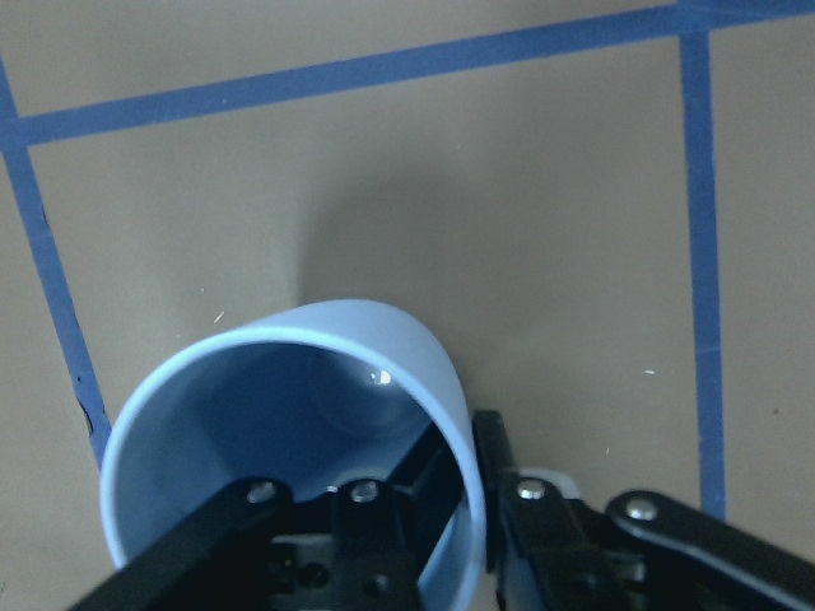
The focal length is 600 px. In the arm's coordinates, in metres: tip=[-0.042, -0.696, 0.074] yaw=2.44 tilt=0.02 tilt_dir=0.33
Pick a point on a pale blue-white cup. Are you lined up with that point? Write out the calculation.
Pale blue-white cup: at (312, 397)
Going straight down, the gripper lands at: (455, 383)
Offset right in the picture ≈ -0.053 m
Offset up in the picture ≈ -0.010 m
Picture right, in the arm's axes = (cos(yaw), sin(yaw)) = (cos(2.44), sin(2.44)) = (-0.764, 0.645)
Picture up, in the arm's axes = (-sin(yaw), cos(yaw)) = (-0.645, -0.764)
Move = offset right × picture right + offset up × picture up = -0.053 × (-0.764, 0.645) + (-0.010) × (-0.645, -0.764) = (0.047, -0.027) m
Goal = tip + move = (-0.042, -0.696) + (0.047, -0.027) = (0.005, -0.723) m
Distance to move = √(0.047² + (-0.027)²) = 0.054 m
Lined up (within 0.02 m)? 0.054 ≥ 0.02, so no
